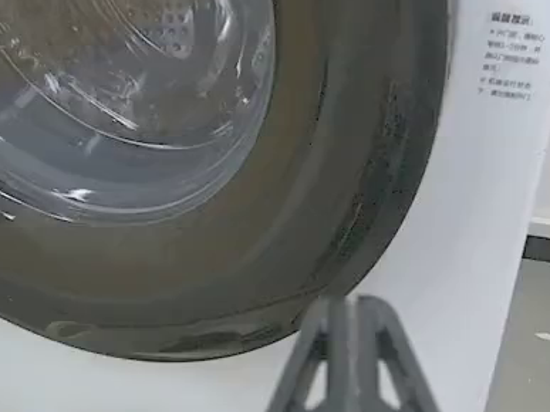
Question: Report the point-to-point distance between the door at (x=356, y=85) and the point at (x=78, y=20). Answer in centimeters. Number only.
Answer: 23.8

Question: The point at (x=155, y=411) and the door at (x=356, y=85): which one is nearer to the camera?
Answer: door at (x=356, y=85)

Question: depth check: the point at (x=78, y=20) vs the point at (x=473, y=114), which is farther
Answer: point at (x=78, y=20)

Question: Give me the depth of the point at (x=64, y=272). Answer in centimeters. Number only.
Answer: 52.3

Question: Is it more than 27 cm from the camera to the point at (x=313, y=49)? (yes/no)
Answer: Yes.

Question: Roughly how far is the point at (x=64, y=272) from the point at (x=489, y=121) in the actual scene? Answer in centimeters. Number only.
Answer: 31.7

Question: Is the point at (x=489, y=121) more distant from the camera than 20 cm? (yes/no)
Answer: Yes.

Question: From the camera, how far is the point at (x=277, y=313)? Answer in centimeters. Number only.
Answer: 45.8

